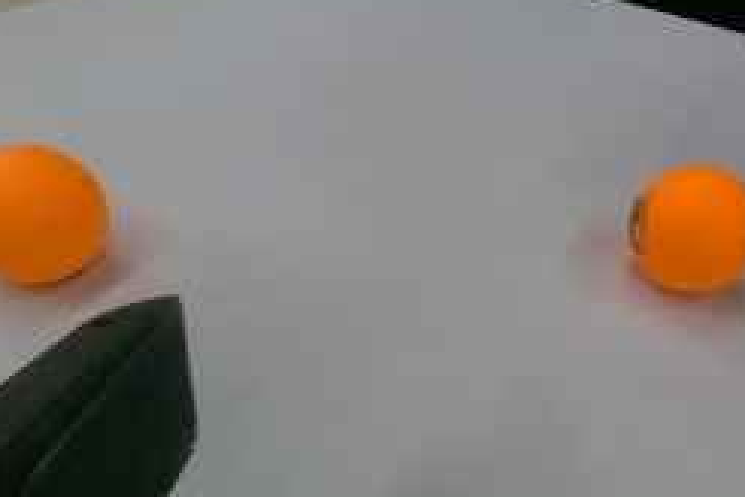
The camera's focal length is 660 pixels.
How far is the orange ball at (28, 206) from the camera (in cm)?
18.3
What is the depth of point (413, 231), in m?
0.226
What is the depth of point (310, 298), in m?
0.198
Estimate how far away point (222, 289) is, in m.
0.198
